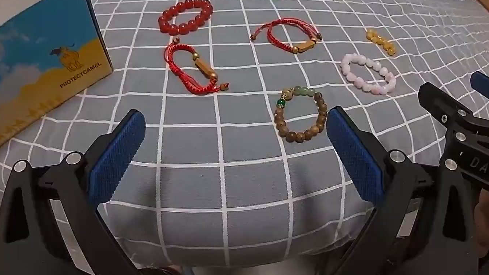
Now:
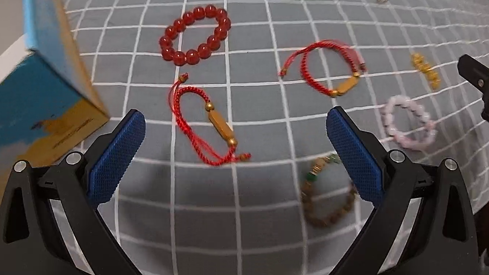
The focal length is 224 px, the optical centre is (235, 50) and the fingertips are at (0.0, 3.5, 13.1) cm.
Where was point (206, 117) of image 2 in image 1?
[193, 64]
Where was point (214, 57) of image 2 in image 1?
[200, 30]
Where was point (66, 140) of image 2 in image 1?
[73, 81]
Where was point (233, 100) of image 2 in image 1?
[214, 54]
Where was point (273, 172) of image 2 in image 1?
[248, 99]
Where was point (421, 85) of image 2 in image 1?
[377, 51]
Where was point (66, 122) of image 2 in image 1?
[79, 58]
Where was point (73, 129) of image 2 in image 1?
[83, 70]
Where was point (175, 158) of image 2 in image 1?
[166, 90]
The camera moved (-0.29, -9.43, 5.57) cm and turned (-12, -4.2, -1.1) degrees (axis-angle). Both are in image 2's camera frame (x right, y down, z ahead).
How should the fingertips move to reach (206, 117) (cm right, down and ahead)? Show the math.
Same point in image 1: (193, 64)
Lens distortion: small
Corrected for the turn = (193, 64) rotated by (12, 4.2, 1.1) degrees = (210, 16)
Disparity in y = 16 - 117 = -101 px
Pixels from centre = 16 - 50 = -34 px
Depth = (focal length * move down - pixels from centre * move ahead) / disparity = (224 * (-9.43) - (-34) * 5.57) / (-101) = (-2112.32 - (-189.38)) / (-101) = -1922.94 / (-101) = 19.0 cm
Right of the camera ~ -2.6 cm
Down from the camera ~ 5.9 cm
Offset = (right, down, depth) - fingertips = (-2.6, 5.9, 19.0) - (0.0, 3.5, 13.1) = (-2.6, 2.4, 5.9) cm
Between the fingers? no
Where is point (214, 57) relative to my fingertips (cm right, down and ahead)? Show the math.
Same point in image 1: (200, 30)
Lens distortion: small
Corrected for the turn = (200, 30) rotated by (12, 4.2, 1.1) degrees = (216, -19)
Disparity in y = -19 - 57 = -76 px
Pixels from centre = -19 - 50 = -69 px
Depth = (focal length * move down - pixels from centre * move ahead) / disparity = (224 * (-9.43) - (-69) * 5.57) / (-76) = (-2112.32 - (-384.33)) / (-76) = -1727.99 / (-76) = 22.7 cm
Right of the camera = (x - centre x) * depth / focal length = (214 - 235) * 22.7 / 224 = -2.1 cm
Down from the camera = (y - centre y) * depth / focal length = (57 - 50) * 22.7 / 224 = 0.7 cm
Offset = (right, down, depth) - fingertips = (-2.1, 0.7, 22.7) - (0.0, 3.5, 13.1) = (-2.1, -2.8, 9.6) cm
Between the fingers? no
